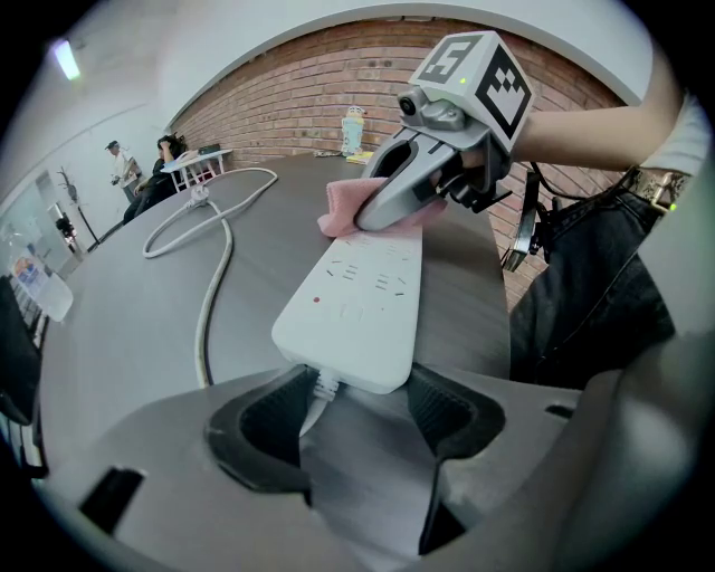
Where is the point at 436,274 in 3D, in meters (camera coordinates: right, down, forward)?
(0.090, -0.011, 0.184)

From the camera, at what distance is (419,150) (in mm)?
115

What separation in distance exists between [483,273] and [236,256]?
31.3cm

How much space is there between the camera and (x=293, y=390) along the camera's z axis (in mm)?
67

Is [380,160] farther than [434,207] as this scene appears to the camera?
No

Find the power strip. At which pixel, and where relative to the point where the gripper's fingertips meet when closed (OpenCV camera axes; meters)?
(355,301), offset (-0.010, -0.042, 0.003)

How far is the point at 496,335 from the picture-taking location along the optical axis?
0.135 metres

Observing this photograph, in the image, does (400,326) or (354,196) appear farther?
(354,196)

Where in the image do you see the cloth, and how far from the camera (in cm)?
(336, 218), 14.4 cm

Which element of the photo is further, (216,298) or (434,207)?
(434,207)

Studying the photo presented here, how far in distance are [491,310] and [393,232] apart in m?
0.138

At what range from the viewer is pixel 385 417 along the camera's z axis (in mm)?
90

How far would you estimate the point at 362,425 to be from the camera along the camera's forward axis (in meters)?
0.086

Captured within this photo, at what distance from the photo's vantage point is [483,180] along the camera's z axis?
0.370 feet

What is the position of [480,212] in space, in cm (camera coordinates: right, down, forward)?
(32.7, -18.9, 37.3)

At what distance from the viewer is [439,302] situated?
0.517ft

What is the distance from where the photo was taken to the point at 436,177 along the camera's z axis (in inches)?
4.48

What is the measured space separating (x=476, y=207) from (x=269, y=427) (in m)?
0.243

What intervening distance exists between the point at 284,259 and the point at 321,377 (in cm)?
12.7
